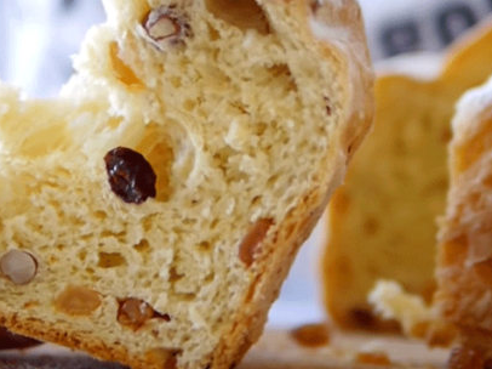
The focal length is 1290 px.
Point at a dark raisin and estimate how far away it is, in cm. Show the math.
Pixel: (130, 175)
Opposite edges: (112, 149), (147, 198)
Size in pixels = √((147 − 112)² + (198 − 149)²) = 60 px
Actual size ≈ 1.3 cm
Distance from the camera = focal length × actual size ÷ size in pixels = 1290 × 1.3 ÷ 60 = 27.9 cm
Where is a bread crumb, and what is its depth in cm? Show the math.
Pixel: (410, 313)
Opposite edges: (373, 288), (451, 341)
Size in pixels = √((451 − 373)² + (341 − 288)²) = 94 px
Actual size ≈ 2.9 cm
Distance from the camera = focal length × actual size ÷ size in pixels = 1290 × 2.9 ÷ 94 = 39.8 cm
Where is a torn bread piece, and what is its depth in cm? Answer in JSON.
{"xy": [159, 172], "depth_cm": 29.1}
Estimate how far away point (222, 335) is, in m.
0.287
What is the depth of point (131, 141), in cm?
28.8
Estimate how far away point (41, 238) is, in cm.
28.9
